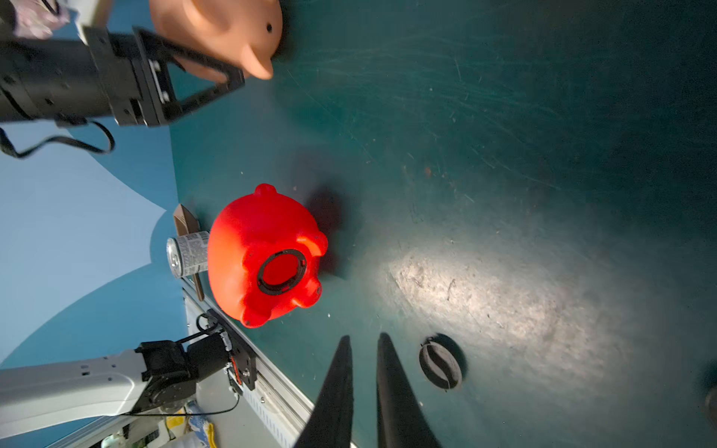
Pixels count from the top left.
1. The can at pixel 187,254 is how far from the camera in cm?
45.8 cm
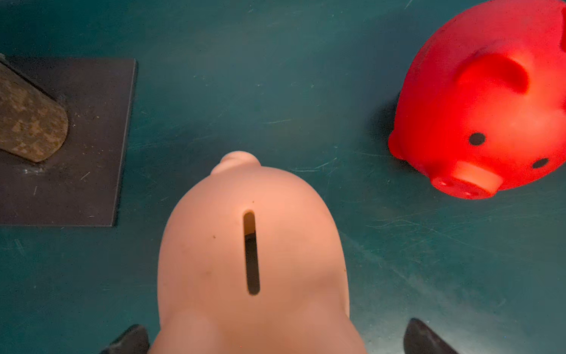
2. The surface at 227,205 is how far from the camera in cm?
10.6 cm
